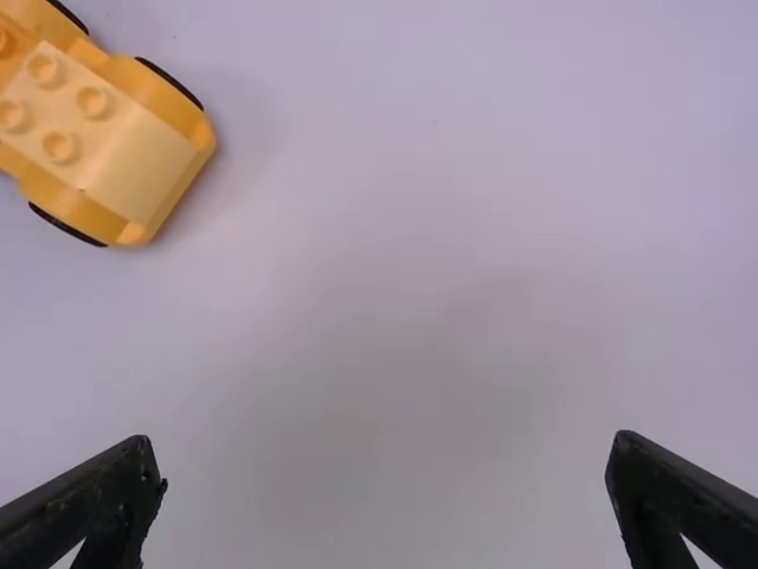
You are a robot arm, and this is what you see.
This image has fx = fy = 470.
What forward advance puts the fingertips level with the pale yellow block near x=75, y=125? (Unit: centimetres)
About 7.1 cm.
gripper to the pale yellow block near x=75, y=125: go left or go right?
Left.
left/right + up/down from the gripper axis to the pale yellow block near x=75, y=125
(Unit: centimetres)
9.0 cm left and 5.7 cm up.
